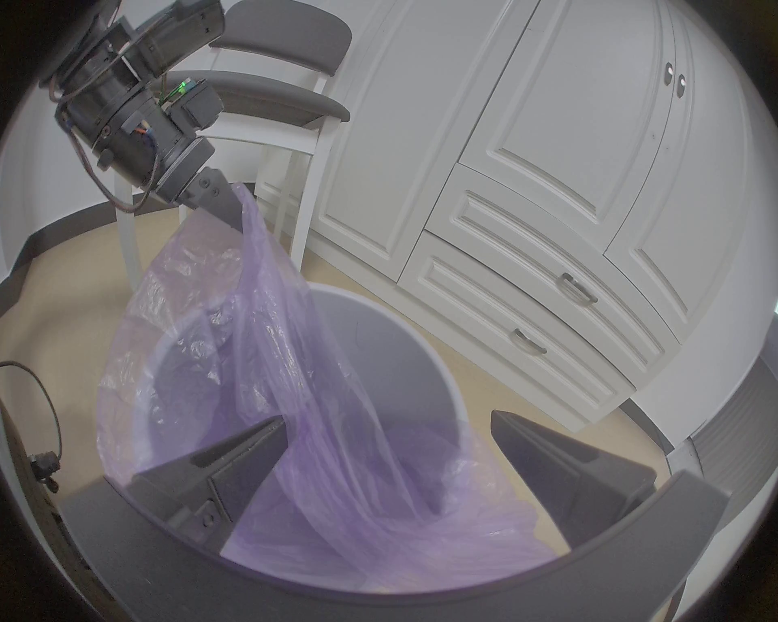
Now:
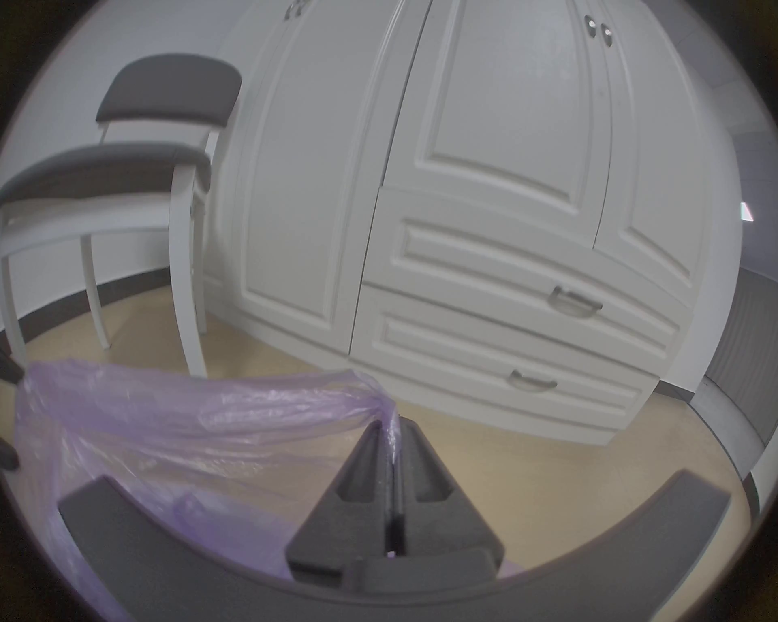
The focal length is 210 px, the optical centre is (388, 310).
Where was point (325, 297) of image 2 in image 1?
[391, 233]
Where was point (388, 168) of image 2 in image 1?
[465, 150]
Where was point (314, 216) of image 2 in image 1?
[399, 170]
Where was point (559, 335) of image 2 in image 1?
[558, 312]
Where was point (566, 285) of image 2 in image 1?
[573, 275]
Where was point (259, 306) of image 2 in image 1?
[331, 230]
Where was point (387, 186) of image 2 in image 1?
[461, 164]
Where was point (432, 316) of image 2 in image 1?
[468, 268]
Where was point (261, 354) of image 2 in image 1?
[323, 269]
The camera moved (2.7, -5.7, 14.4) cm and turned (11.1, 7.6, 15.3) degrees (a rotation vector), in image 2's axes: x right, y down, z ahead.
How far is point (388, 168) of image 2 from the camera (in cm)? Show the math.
Same point in image 1: (465, 150)
Lens distortion: too large to triangulate
Depth ≈ 32.8 cm
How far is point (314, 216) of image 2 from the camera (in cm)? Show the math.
Same point in image 1: (399, 170)
Lens distortion: too large to triangulate
Depth ≈ 39.3 cm
